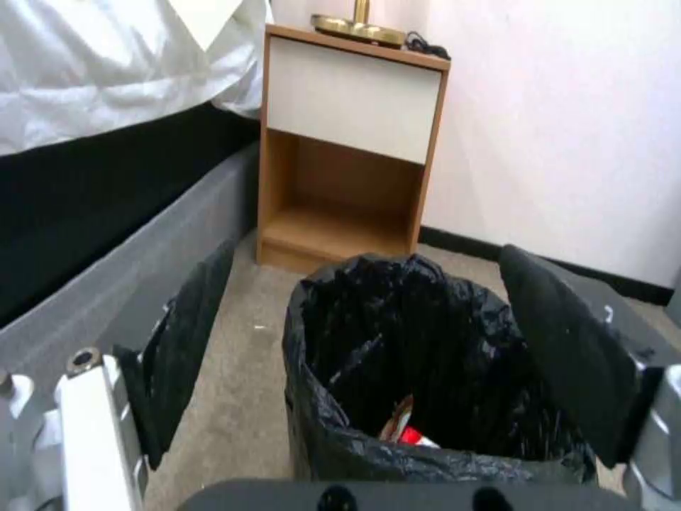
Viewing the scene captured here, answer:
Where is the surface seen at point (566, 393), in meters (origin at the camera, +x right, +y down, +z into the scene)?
(0.070, 0.032, 0.106)

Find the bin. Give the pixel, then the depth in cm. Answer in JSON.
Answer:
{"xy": [334, 440], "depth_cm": 23.9}

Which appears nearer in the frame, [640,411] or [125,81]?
[640,411]

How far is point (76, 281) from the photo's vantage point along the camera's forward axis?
44.6 centimetres

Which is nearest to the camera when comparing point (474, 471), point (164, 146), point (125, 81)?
point (474, 471)

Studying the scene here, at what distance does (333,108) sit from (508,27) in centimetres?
55.2

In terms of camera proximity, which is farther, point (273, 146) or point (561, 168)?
point (561, 168)

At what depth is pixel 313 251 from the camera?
89.1 cm

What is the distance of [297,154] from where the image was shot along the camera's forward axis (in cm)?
112.8

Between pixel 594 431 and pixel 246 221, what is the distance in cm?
96.3

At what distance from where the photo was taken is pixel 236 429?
21.74 inches

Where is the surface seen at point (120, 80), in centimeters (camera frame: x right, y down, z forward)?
(-25.9, -15.4, 40.3)

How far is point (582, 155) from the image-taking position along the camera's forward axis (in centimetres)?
100.2

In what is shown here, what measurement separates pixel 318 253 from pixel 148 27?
0.546m

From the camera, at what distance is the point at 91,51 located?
35.4 centimetres

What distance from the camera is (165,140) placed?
60.4 centimetres

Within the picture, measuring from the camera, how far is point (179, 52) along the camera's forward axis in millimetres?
480

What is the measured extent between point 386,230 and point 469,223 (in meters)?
0.297
